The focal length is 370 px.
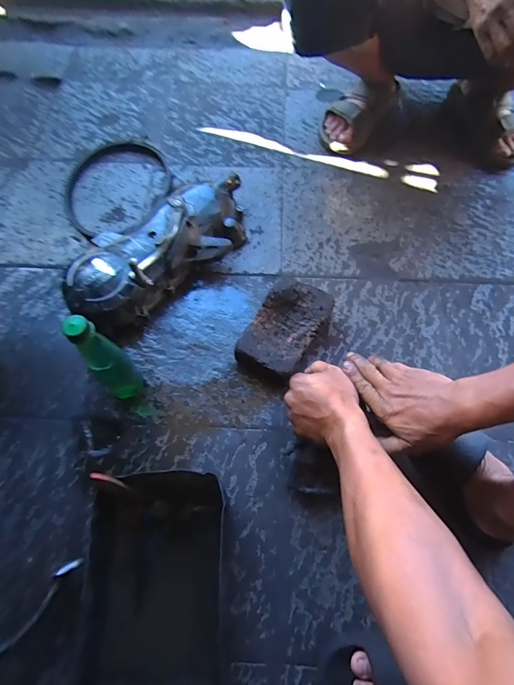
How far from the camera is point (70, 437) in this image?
597mm

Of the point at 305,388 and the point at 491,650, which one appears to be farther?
the point at 305,388

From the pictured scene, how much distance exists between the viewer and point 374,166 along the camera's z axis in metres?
0.839

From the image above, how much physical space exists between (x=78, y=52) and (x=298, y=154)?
28.11 inches

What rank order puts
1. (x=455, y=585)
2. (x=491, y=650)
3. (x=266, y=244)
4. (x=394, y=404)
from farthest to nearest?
1. (x=266, y=244)
2. (x=394, y=404)
3. (x=455, y=585)
4. (x=491, y=650)

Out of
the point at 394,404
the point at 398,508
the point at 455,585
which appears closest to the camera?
the point at 455,585

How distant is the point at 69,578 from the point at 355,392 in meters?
0.441

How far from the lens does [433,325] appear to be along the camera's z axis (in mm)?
680

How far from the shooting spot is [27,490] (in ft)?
1.864

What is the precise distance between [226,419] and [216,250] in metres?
0.312

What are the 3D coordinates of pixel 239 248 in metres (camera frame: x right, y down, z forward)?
(-0.035, -0.189, 0.756)

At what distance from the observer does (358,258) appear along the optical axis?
2.438 ft

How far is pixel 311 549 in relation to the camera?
1.746ft

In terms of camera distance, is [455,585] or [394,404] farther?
[394,404]

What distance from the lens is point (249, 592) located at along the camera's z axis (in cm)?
51.1

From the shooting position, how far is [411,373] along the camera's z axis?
18.95 inches

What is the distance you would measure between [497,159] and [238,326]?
2.272 ft

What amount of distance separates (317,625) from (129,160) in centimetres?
94.3

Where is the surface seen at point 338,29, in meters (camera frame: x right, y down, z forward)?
(0.136, -0.524, 0.628)

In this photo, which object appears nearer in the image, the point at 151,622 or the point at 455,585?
the point at 455,585

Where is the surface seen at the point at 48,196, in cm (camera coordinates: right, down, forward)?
(-44.9, -31.3, 80.5)

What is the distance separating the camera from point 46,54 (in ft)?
3.404

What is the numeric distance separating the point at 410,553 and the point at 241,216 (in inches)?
26.21
